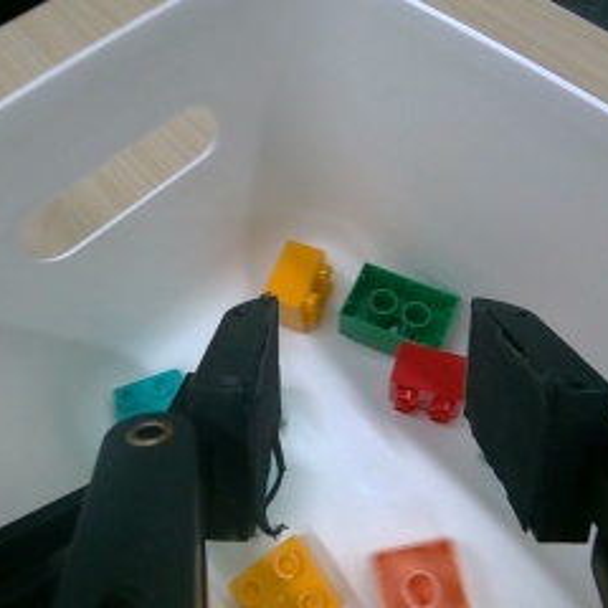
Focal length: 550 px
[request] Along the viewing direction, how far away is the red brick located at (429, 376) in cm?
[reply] roughly 22.7 cm
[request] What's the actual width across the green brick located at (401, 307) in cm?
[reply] roughly 4.7 cm
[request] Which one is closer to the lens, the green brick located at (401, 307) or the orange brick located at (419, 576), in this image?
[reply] the orange brick
